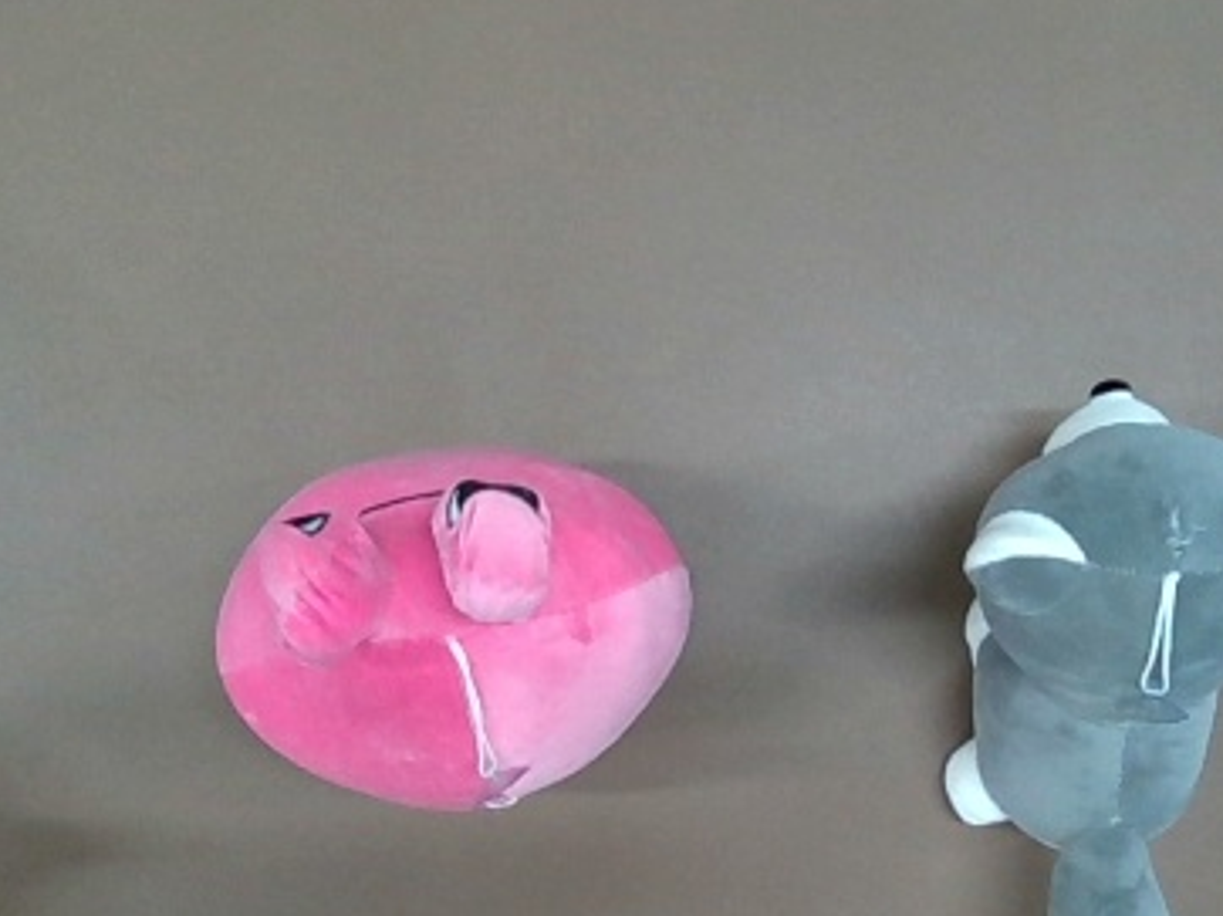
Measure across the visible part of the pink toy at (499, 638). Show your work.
Real size ≈ 17.2 cm
Edges: (235, 572), (665, 680)
Size in the image = √((665 - 235)² + (680 - 572)²) = 443 px
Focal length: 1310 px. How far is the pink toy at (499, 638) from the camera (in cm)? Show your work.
Distance from the camera = focal length × real size / size in the image = 1310 × 17.2 / 443 = 50.9 cm
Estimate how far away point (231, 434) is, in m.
0.609
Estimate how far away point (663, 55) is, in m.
0.591
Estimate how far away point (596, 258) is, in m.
0.599
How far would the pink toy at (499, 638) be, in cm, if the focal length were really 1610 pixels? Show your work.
Distance from the camera = focal length × real size / size in the image = 1610 × 17.2 / 443 = 62.5 cm
